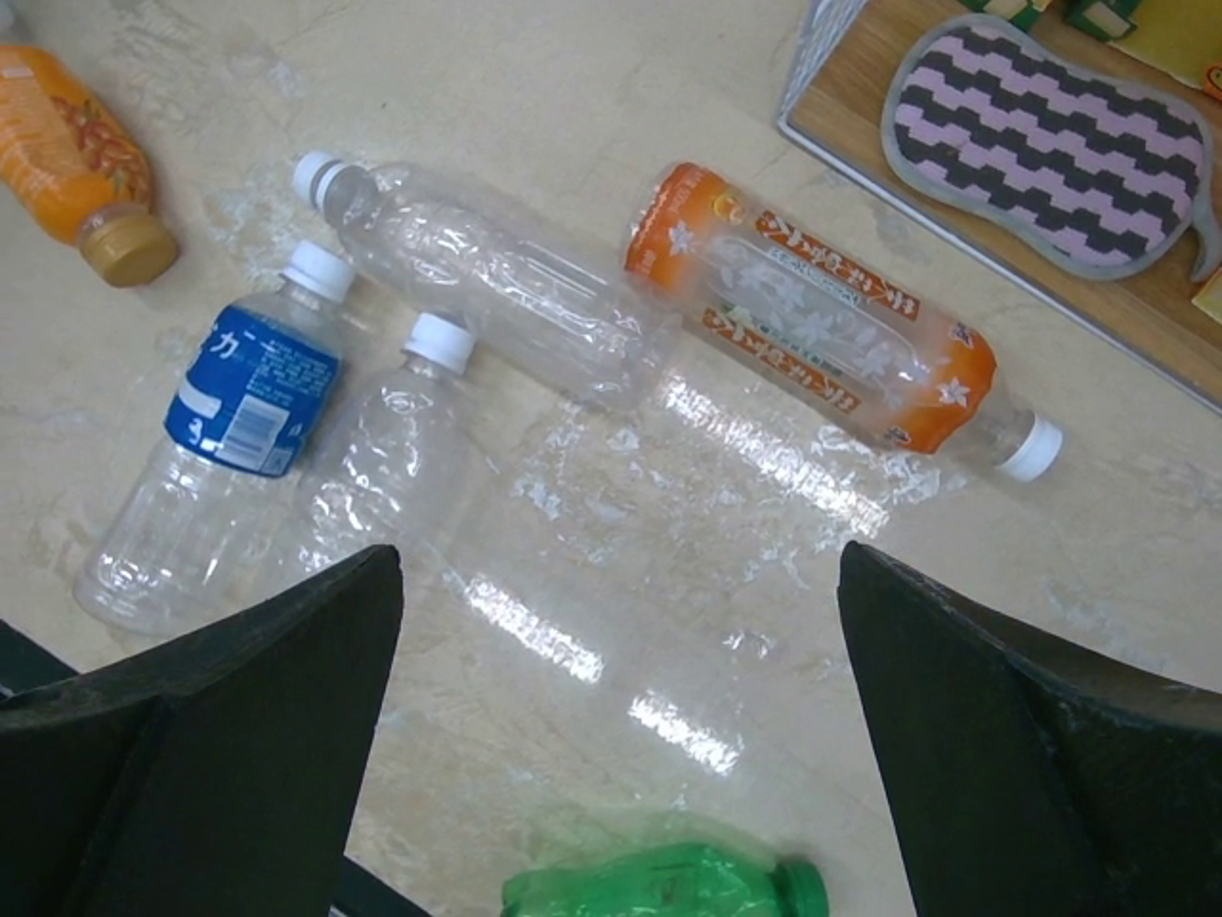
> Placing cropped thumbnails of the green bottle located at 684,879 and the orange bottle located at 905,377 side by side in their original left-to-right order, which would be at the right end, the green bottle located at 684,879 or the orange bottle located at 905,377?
the orange bottle
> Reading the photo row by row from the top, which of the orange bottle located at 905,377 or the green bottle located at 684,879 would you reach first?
the orange bottle
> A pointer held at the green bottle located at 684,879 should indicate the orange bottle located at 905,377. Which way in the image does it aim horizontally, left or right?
right
